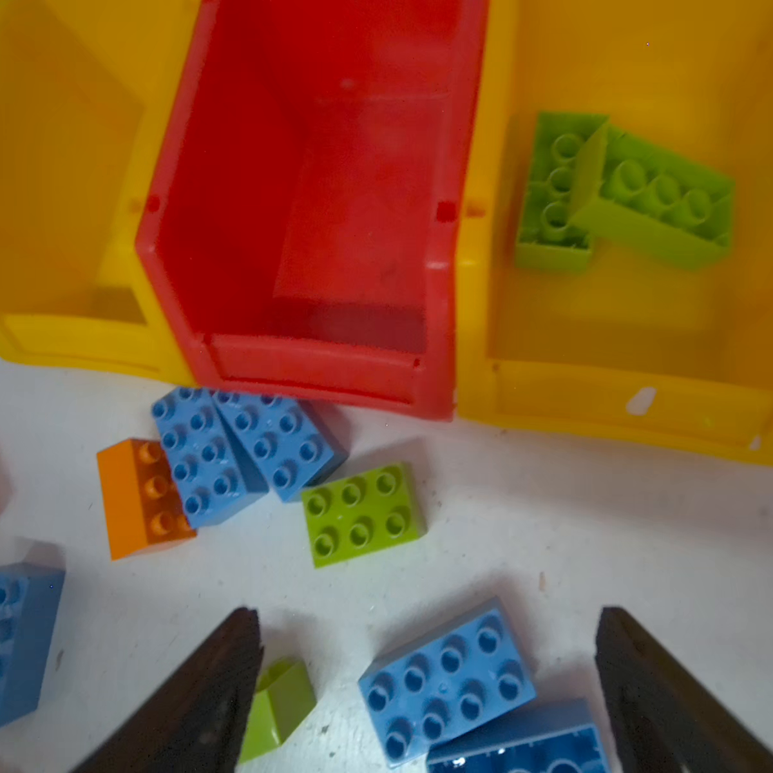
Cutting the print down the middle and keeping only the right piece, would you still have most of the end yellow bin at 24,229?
no
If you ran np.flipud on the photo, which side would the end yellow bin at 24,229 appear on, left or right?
left
